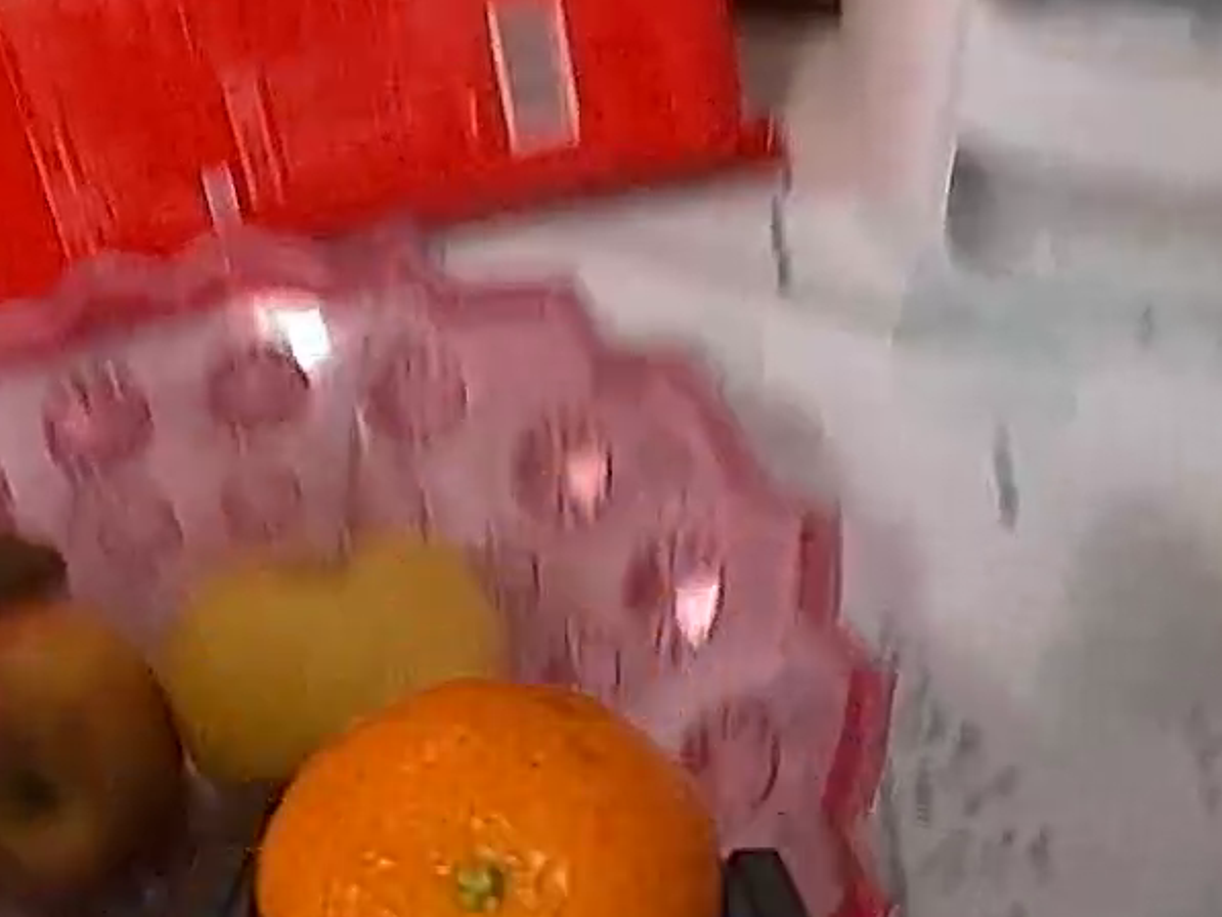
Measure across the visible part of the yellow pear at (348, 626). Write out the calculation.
True size ≈ 6.9 cm
Edges: (175, 711), (471, 567)
Size in the image = √((471 - 175)² + (711 - 567)²) = 329 px
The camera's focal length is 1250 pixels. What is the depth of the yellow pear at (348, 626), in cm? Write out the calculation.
Distance from the camera = focal length × true size / size in the image = 1250 × 6.9 / 329 = 26.2 cm
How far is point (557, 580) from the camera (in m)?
0.292
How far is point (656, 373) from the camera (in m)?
0.277
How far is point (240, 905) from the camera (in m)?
0.110
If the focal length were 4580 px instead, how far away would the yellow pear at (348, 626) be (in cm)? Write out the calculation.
Distance from the camera = focal length × true size / size in the image = 4580 × 6.9 / 329 = 96.1 cm
